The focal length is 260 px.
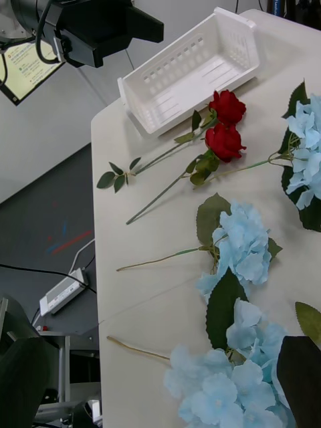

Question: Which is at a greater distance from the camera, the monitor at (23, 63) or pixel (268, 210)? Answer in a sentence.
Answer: Ranking the monitor at (23, 63) and pixel (268, 210) by depth, the farther comes out as the monitor at (23, 63).

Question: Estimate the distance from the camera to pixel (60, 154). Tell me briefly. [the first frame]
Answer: Pixel (60, 154) is at a depth of 9.1 feet.

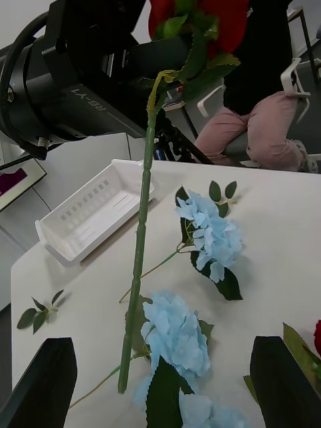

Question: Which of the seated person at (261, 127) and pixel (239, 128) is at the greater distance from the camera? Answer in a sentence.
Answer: Seen from the camera, of the seated person at (261, 127) and pixel (239, 128) the further one is pixel (239, 128).

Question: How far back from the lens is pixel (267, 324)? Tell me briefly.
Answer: Pixel (267, 324) lies at roughly 1.2 feet from the camera.

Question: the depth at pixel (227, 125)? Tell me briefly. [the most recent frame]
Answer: The range from the camera to pixel (227, 125) is 4.9 feet.

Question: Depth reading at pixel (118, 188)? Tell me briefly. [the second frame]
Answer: Pixel (118, 188) lies at roughly 3.3 feet from the camera.

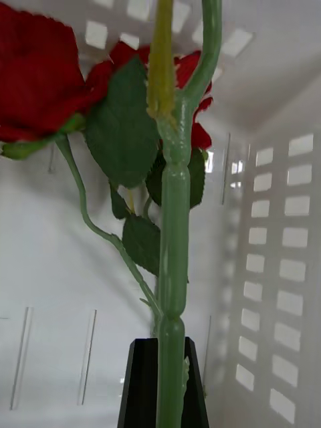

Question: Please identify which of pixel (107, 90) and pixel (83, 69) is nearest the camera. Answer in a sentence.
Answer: Between pixel (107, 90) and pixel (83, 69), the one more in the foreground is pixel (107, 90).

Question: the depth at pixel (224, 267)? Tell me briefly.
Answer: The camera is separated from pixel (224, 267) by 0.8 feet.

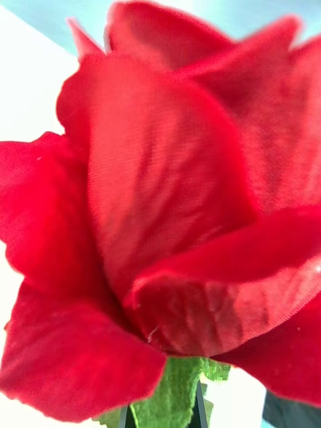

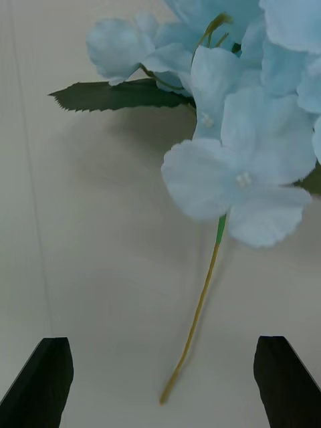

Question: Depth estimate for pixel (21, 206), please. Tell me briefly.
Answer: The image puts pixel (21, 206) at a depth of 0.8 feet.

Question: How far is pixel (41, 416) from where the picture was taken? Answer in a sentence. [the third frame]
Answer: From the look of it, pixel (41, 416) is 0.6 feet from the camera.

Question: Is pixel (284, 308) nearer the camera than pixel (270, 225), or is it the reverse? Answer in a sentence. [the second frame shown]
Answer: In the comparison between pixel (284, 308) and pixel (270, 225), the closer to the camera is pixel (284, 308).

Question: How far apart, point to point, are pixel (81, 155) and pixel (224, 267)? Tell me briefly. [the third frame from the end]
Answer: Between pixel (81, 155) and pixel (224, 267), the distance is 0.5 feet.

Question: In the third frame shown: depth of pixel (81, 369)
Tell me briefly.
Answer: In camera coordinates, pixel (81, 369) has a depth of 0.7 feet.

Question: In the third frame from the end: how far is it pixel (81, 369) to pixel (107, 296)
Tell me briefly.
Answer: The Euclidean distance from pixel (81, 369) to pixel (107, 296) measures 0.2 feet.

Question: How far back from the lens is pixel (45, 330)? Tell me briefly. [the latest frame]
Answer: The z-distance from the camera to pixel (45, 330) is 0.9 feet.

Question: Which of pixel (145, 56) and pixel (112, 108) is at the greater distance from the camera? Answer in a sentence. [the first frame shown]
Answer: In terms of distance to the camera, between pixel (145, 56) and pixel (112, 108) the larger belongs to pixel (145, 56).

